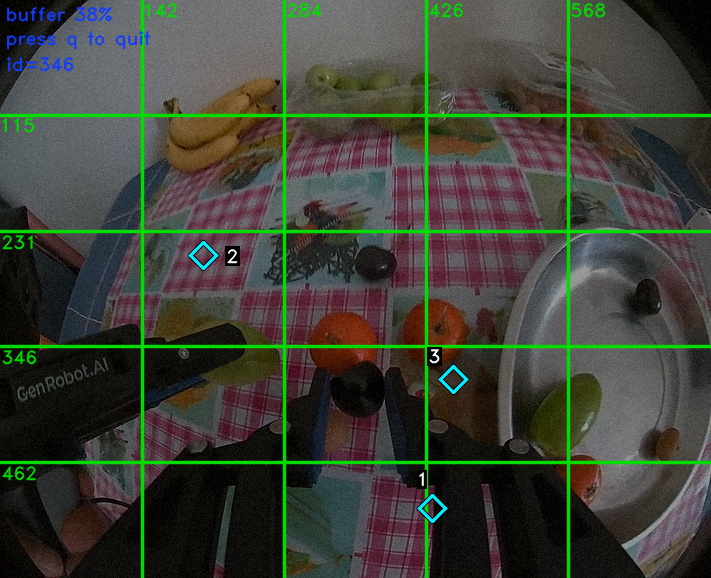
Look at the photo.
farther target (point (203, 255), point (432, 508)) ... point (203, 255)
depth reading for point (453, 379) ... 0.158 meters
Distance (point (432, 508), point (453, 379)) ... 0.086 meters
